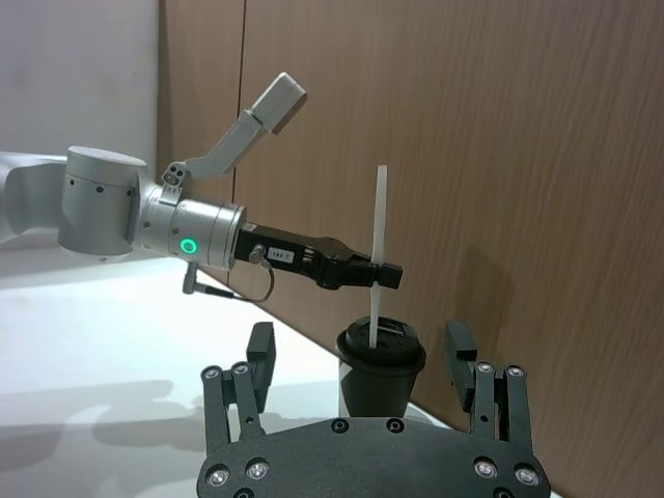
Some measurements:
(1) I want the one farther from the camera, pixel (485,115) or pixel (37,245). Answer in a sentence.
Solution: Given pixel (485,115) and pixel (37,245), the farther one from the lens is pixel (37,245).
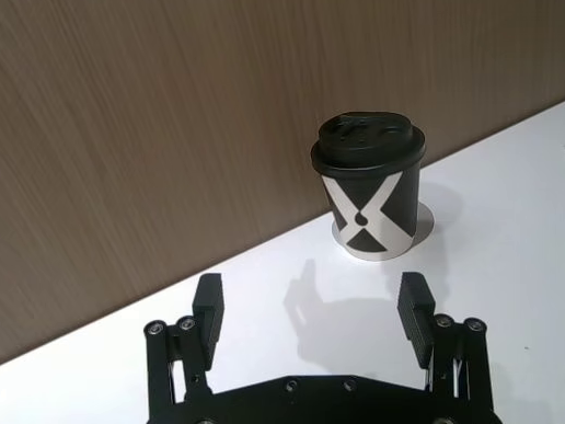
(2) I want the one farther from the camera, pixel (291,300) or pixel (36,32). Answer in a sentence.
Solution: Given pixel (291,300) and pixel (36,32), the farther one from the lens is pixel (291,300).
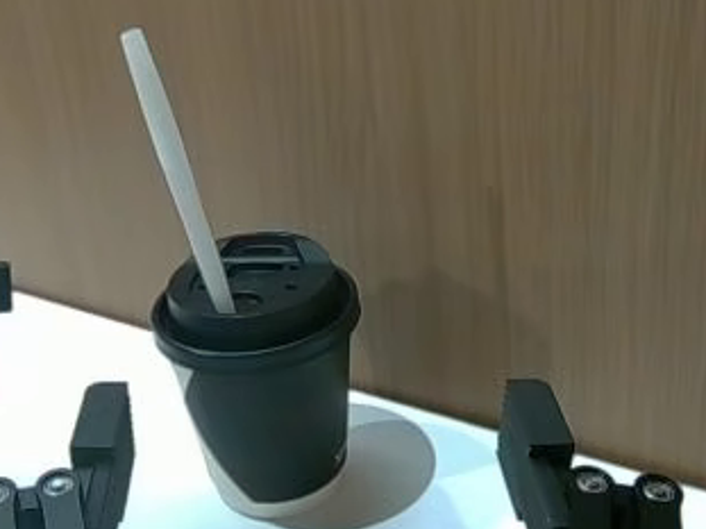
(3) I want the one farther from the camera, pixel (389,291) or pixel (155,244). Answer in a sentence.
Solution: Given pixel (389,291) and pixel (155,244), the farther one from the lens is pixel (155,244).
